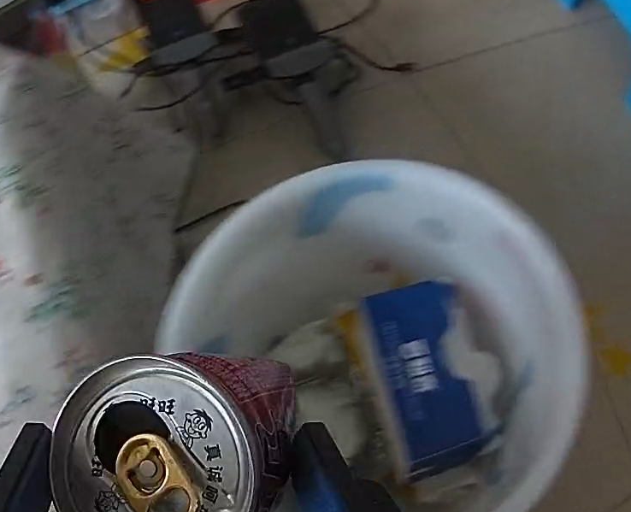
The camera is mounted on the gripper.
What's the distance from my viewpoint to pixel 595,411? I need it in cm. 47.9 cm
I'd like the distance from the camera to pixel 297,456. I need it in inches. 4.2 in
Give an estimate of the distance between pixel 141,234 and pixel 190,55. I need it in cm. 35.4 cm
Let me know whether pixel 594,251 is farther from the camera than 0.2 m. yes
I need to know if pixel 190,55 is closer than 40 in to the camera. yes
